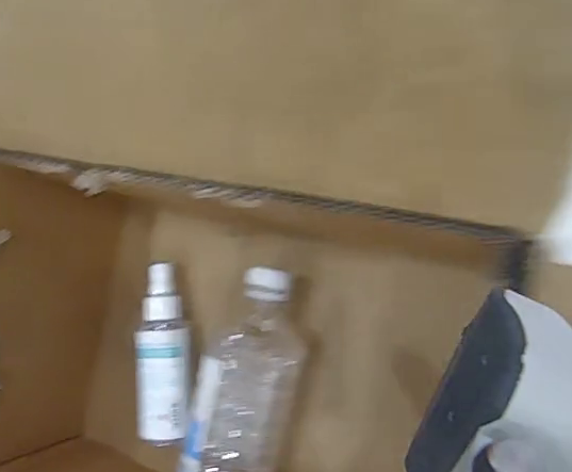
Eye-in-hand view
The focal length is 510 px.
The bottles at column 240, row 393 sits 32.0 centimeters from the camera.
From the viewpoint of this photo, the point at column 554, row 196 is 16.9 centimeters away.
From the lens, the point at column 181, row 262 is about 40.8 centimeters away.
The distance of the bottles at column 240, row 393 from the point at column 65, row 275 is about 16.4 centimeters.
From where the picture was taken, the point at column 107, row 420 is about 41.6 centimeters away.
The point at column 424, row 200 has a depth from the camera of 19.1 centimeters.
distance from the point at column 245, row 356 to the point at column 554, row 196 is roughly 20.9 centimeters
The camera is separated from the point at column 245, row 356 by 32.2 centimeters.
